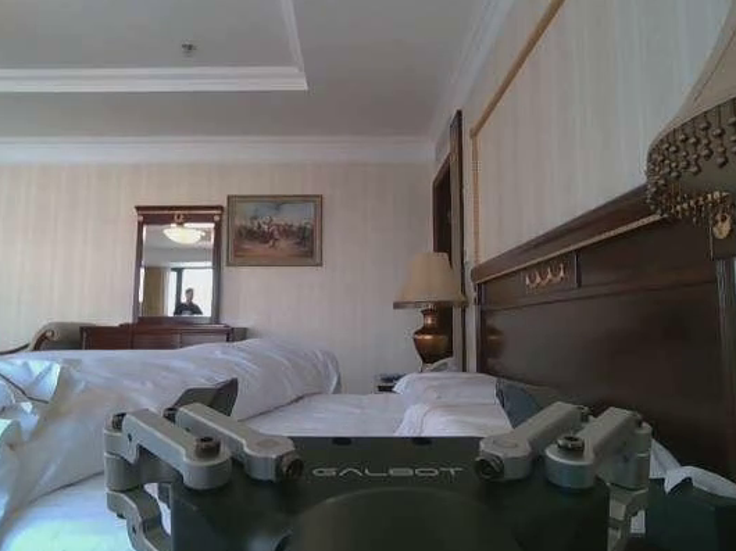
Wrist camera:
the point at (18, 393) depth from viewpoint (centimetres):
100
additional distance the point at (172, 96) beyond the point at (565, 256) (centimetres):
210
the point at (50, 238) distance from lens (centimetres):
449
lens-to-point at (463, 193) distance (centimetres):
341
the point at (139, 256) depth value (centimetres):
446
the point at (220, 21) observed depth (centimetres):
305
